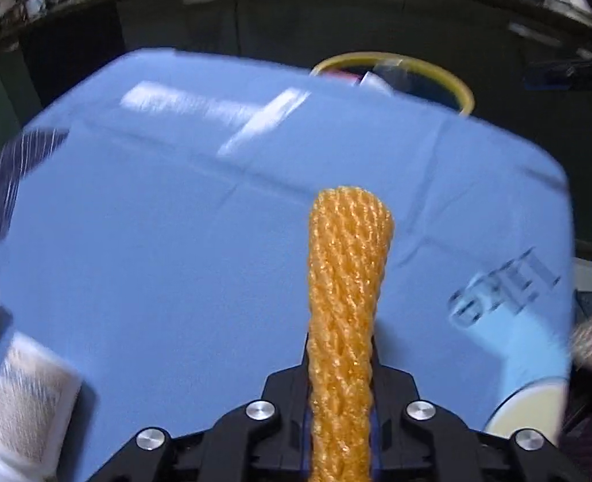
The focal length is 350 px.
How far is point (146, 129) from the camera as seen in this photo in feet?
1.031

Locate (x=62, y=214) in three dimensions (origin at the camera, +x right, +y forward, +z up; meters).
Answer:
(-0.199, 0.251, 0.024)

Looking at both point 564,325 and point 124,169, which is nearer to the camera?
point 564,325

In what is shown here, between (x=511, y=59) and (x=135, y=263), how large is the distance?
2.797ft

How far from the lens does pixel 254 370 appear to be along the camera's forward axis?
0.558ft

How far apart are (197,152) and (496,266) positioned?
24.5 centimetres

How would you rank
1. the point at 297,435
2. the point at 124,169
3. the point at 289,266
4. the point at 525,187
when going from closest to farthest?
the point at 297,435 < the point at 289,266 < the point at 525,187 < the point at 124,169

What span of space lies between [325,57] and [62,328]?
0.825m

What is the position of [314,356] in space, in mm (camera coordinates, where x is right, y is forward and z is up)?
(5, 92, -31)

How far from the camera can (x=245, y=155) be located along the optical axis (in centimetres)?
27.7

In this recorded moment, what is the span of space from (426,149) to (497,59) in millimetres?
621

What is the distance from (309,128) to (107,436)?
0.273 m

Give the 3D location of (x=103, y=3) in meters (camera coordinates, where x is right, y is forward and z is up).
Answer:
(-0.606, 0.768, 0.712)

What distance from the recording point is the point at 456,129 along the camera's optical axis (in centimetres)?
29.5

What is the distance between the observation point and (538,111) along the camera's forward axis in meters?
0.703

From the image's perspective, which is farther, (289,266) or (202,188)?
(202,188)

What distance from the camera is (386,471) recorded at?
0.192 ft

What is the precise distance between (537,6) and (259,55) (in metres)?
0.694

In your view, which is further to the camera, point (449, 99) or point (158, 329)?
point (449, 99)

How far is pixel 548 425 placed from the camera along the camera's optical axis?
0.134 m

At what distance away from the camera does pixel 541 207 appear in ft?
0.759

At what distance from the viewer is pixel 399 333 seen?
7.01 inches

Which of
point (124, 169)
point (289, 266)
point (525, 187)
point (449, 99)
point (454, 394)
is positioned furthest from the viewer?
point (449, 99)
